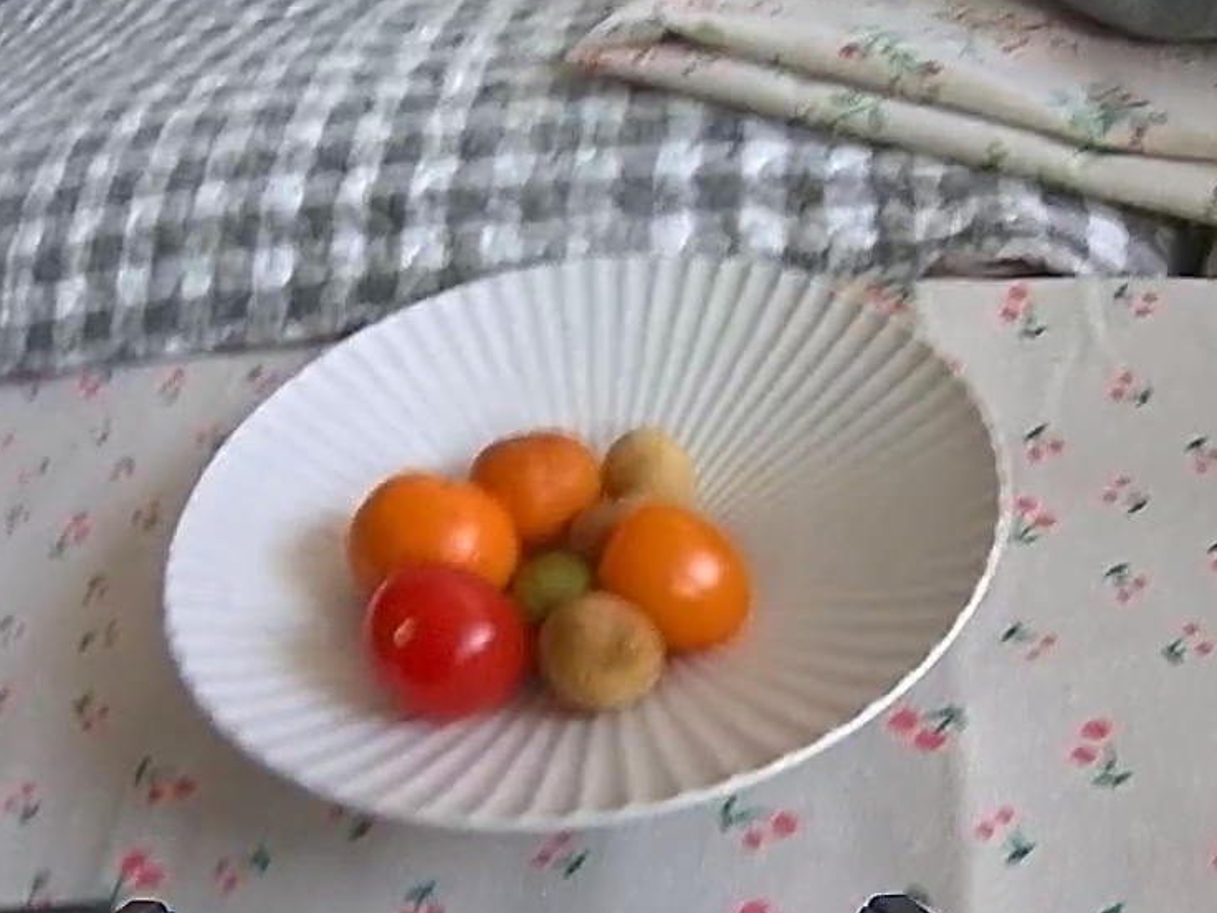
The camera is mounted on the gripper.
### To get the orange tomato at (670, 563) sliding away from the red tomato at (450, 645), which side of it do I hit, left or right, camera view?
left

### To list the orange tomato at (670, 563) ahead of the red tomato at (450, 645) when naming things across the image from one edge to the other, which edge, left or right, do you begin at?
right

